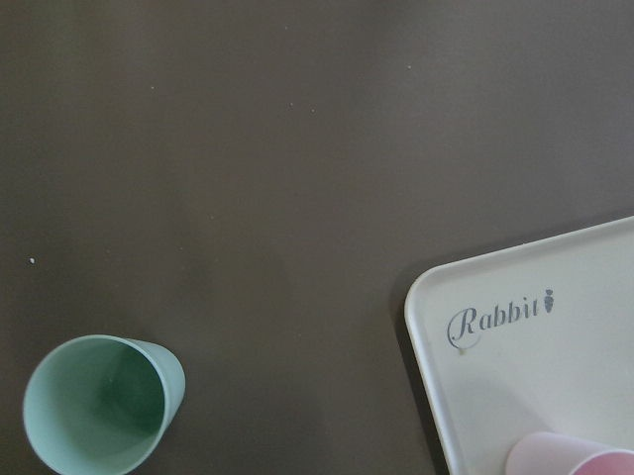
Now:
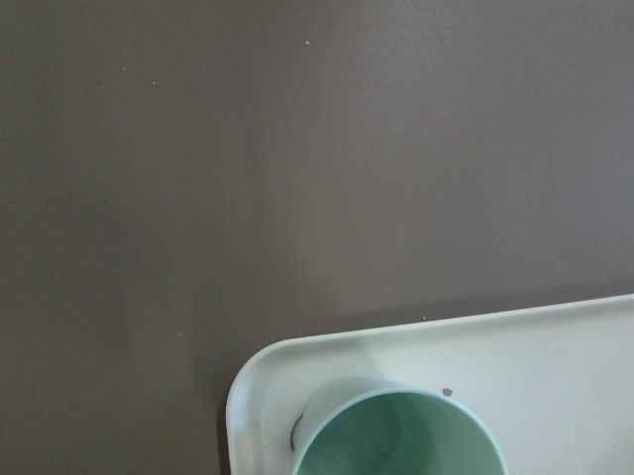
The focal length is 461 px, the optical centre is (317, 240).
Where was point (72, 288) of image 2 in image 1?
[286, 253]
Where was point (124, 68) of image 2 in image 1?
[292, 104]
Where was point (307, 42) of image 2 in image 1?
[409, 66]
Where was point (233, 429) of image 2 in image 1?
[411, 327]
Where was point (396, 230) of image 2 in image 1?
[494, 185]
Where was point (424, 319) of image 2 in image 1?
[524, 243]
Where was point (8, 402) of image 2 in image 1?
[258, 332]
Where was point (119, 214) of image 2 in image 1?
[307, 200]
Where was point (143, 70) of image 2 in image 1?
[304, 103]
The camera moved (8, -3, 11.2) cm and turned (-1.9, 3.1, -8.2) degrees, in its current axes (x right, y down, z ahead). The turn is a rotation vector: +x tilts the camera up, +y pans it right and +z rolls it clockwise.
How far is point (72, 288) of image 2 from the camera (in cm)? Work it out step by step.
Same point in image 1: (286, 253)
Lens distortion: small
Without the rotation = (286, 253) rotated by (1.9, -3.1, 8.2) degrees = (260, 231)
Shift in x = 260 - 72 = 188 px
Pixels from centre = 260 - 317 = -57 px
Depth = (focal length · move right - pixels from centre · move ahead) / shift = (461 · 8 - (-57) · 11.2) / 188 = (3688 - (-638.4)) / 188 = 4326.4 / 188 = 23.0 cm
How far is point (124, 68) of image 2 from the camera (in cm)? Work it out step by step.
Same point in image 1: (292, 104)
Lens distortion: small
Without the rotation = (292, 104) rotated by (1.9, -3.1, 8.2) degrees = (288, 83)
Shift in x = 288 - 124 = 164 px
Pixels from centre = 288 - 317 = -29 px
Depth = (focal length · move right - pixels from centre · move ahead) / shift = (461 · 8 - (-29) · 11.2) / 164 = (3688 - (-324.8)) / 164 = 4012.8 / 164 = 24.5 cm
